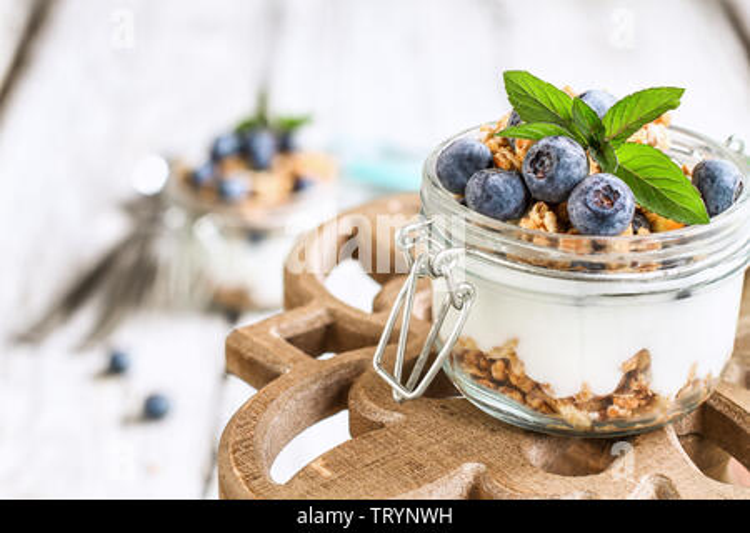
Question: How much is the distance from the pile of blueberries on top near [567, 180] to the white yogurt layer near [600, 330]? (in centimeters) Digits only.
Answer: 4

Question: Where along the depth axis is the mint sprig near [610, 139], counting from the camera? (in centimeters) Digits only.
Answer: 39

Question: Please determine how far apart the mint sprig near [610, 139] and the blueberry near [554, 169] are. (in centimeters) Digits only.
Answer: 2

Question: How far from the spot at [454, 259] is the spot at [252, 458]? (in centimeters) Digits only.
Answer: 8

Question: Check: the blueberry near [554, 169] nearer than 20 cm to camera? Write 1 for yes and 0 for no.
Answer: 0

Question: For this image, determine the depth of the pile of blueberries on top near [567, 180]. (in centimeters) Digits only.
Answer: 38

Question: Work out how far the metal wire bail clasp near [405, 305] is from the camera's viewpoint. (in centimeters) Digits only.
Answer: 43

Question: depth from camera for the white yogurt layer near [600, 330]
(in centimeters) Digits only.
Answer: 39

